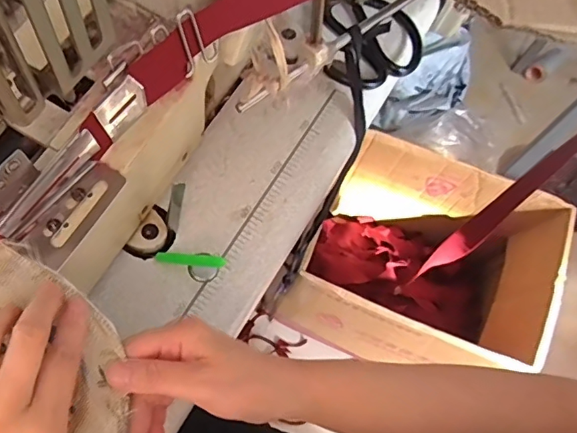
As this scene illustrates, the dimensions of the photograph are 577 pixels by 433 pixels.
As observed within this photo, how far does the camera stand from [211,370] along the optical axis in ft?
0.942

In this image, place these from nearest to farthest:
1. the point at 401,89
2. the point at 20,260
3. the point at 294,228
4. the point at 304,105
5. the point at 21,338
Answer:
the point at 21,338 < the point at 20,260 < the point at 294,228 < the point at 304,105 < the point at 401,89

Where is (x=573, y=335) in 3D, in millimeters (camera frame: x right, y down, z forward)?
(597, 265, 1212)

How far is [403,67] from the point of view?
1.676ft

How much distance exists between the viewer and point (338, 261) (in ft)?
3.415

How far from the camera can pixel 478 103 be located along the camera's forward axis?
1.507 meters

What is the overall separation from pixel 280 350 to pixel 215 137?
73.5cm

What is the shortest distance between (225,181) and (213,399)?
20.6 cm

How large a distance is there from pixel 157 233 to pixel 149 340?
12.6 cm

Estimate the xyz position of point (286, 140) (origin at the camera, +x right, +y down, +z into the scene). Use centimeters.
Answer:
(-0.6, -6.6, 46.8)

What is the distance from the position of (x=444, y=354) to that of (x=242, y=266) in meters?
0.566

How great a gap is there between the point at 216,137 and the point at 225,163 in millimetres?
26

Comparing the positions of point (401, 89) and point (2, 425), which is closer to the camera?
point (2, 425)

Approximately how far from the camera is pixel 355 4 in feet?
1.739

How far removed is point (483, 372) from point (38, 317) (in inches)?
11.63

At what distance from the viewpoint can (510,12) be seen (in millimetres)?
371

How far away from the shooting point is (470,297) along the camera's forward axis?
1059 millimetres

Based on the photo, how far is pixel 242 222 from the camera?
42.5 cm

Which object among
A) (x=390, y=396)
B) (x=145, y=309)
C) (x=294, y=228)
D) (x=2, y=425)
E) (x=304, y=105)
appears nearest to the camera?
(x=2, y=425)

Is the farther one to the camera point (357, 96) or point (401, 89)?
point (401, 89)

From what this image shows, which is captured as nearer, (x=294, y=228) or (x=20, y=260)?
(x=20, y=260)

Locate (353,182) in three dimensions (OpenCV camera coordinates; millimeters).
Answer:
(123, -65, 1100)

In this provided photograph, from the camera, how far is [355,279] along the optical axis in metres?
1.018
